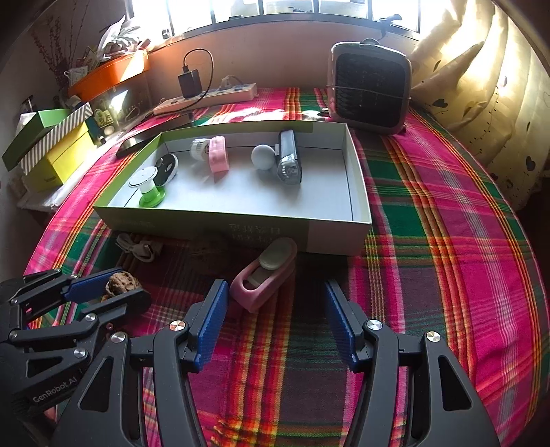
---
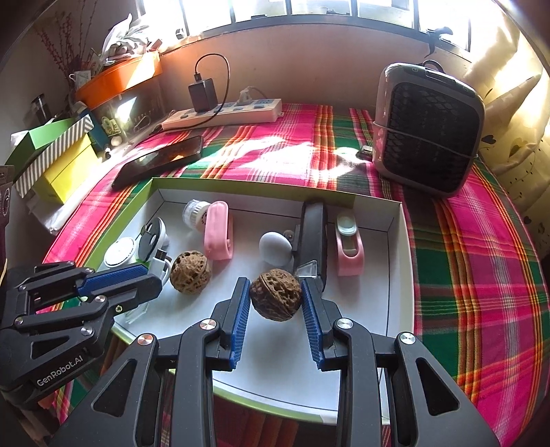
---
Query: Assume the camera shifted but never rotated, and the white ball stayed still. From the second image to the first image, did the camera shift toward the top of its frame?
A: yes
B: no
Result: B
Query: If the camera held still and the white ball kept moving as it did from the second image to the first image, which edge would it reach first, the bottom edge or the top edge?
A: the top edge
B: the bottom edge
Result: A
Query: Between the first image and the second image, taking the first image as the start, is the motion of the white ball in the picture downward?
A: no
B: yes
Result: B
